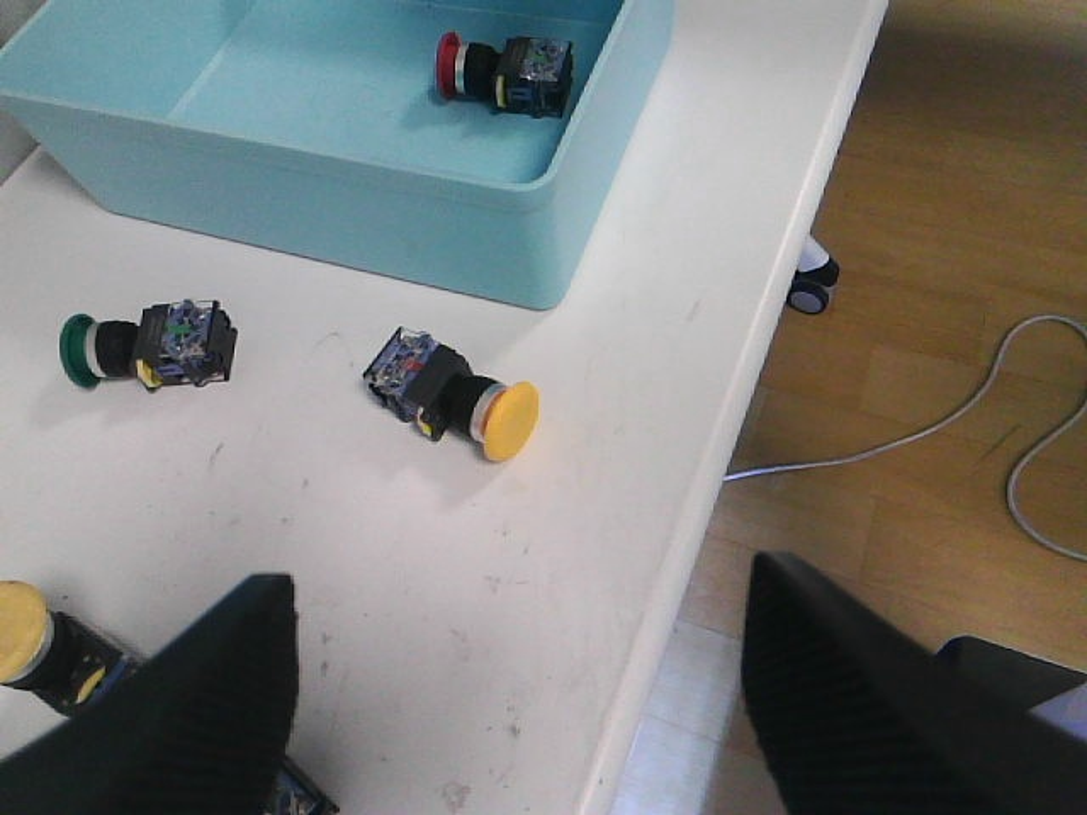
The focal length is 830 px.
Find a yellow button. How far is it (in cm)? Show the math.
Location: (515, 411)
Endpoints: (497, 461), (523, 382)
Size in pixels = √((523 − 497)² + (461 − 382)²) = 83 px
Physical size ≈ 3.8 cm
Distance = focal length × physical size / size in pixels = 830 × 3.8 / 83 = 38.0 cm
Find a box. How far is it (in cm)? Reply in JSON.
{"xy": [148, 92], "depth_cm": 50.8}
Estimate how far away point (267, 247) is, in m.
0.475
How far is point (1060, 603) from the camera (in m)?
1.103
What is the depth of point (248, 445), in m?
0.411
